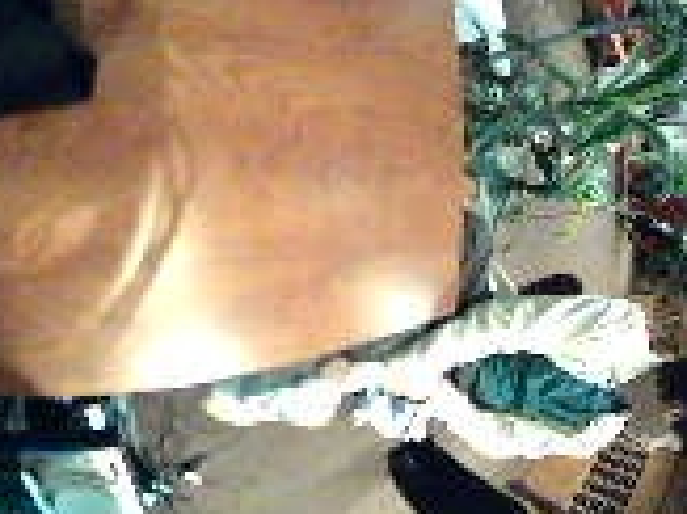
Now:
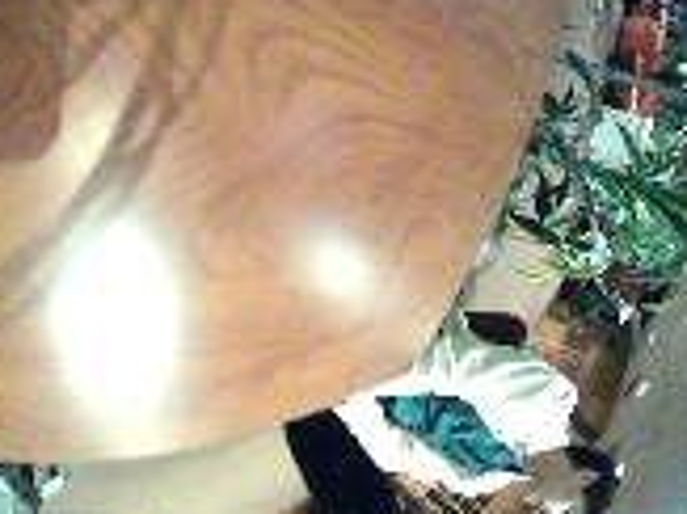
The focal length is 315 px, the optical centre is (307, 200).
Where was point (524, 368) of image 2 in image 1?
[580, 302]
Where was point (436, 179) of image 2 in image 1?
[389, 139]
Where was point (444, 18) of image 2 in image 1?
[352, 52]
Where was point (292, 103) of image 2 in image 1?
[288, 111]
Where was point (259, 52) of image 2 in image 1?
[267, 93]
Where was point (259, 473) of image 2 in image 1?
out of view
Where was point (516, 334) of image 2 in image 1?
[571, 290]
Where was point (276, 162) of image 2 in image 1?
[288, 139]
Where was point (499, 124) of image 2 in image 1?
[424, 98]
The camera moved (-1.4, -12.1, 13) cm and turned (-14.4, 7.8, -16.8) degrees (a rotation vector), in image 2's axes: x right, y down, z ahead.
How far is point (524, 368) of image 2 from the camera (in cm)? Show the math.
Same point in image 1: (580, 302)
Lens distortion: too large to triangulate
Depth ~ 52.3 cm
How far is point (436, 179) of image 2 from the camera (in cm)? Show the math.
Same point in image 1: (389, 139)
Lens distortion: small
With the camera's turn undone = (389, 139) rotated by (14.4, -7.8, 16.8) degrees = (376, 77)
Shift in y = 77 - 179 = -102 px
Pixels from centre = 77 - 200 = -123 px
Depth = (focal length * move down - pixels from centre * move ahead) / shift = (315 * (-12.1) - (-123) * 13) / (-102) = (-3811.5 - (-1599)) / (-102) = -2212.5 / (-102) = 21.7 cm
